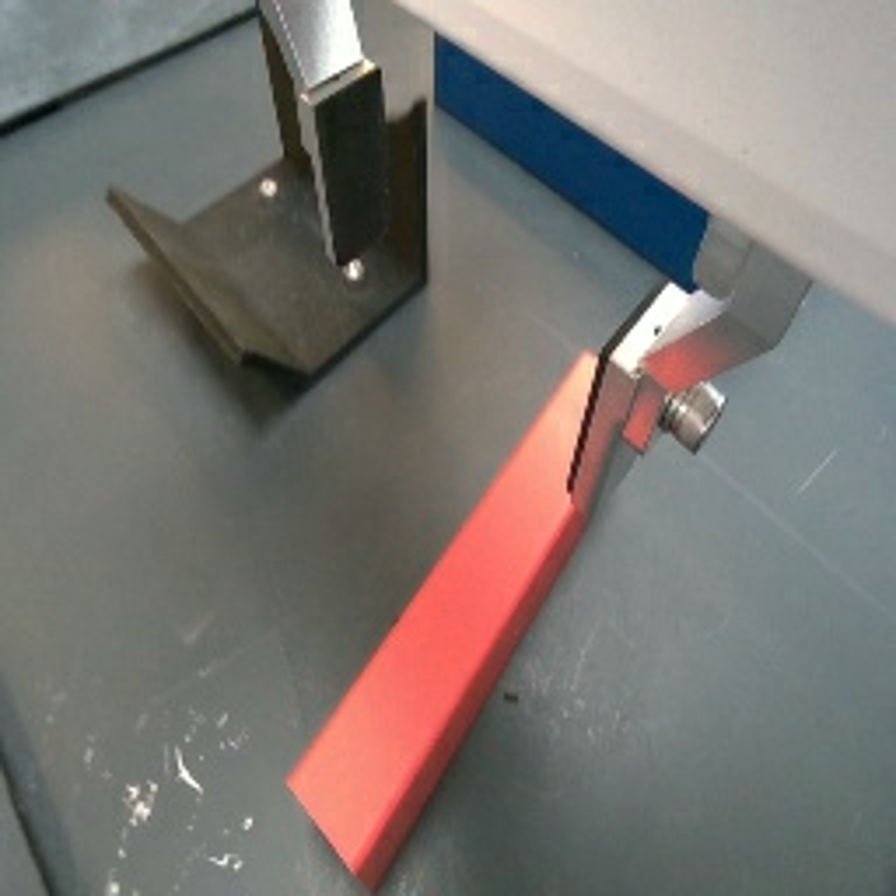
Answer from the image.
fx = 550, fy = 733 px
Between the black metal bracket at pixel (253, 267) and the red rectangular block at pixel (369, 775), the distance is 20.9 cm.
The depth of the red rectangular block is 14.2 cm.
